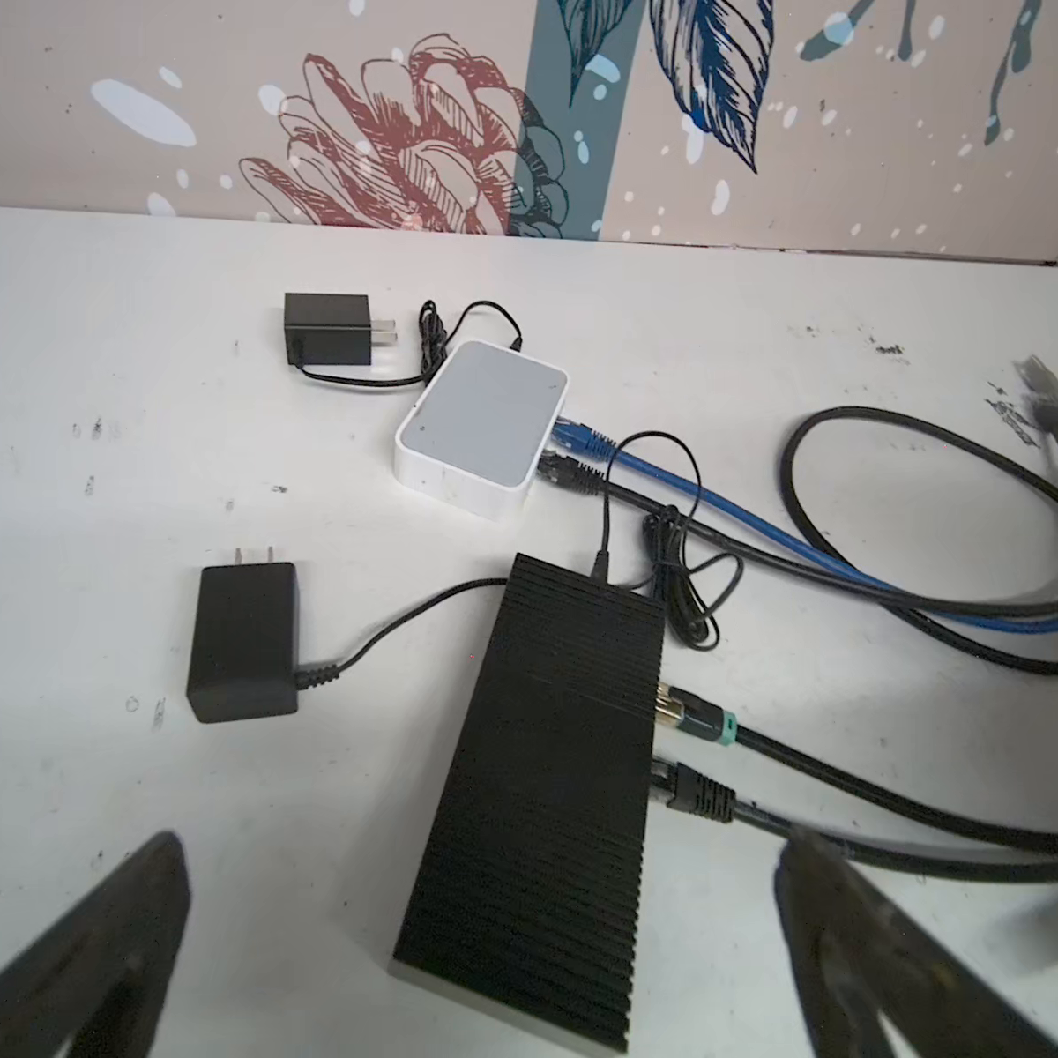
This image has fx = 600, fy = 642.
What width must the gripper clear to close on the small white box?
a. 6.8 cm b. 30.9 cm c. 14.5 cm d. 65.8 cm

a

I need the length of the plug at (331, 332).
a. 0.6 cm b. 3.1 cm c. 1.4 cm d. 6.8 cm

d

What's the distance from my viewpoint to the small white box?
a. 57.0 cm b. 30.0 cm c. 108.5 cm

b

